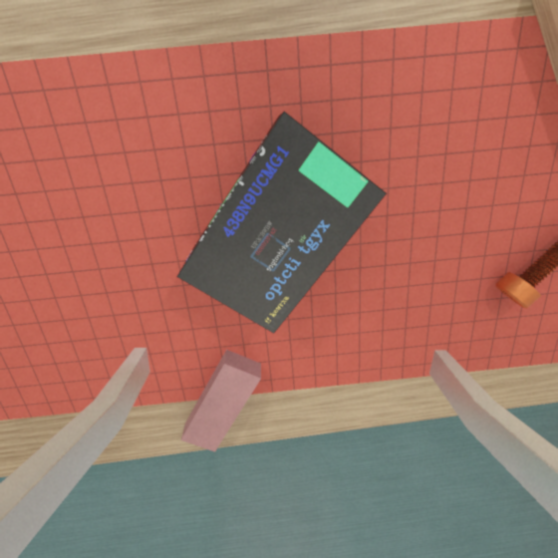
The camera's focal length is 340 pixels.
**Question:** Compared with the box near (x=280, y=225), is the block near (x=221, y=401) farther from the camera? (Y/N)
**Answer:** Y

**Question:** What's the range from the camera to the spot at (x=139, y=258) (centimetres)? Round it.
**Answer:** 28 centimetres

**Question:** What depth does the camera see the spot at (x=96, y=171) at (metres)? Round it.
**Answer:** 0.25 metres

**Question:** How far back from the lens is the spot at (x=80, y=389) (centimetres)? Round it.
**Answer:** 33 centimetres

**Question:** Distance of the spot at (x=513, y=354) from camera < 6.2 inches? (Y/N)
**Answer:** N

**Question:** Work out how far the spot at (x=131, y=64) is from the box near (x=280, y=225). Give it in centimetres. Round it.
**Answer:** 15 centimetres

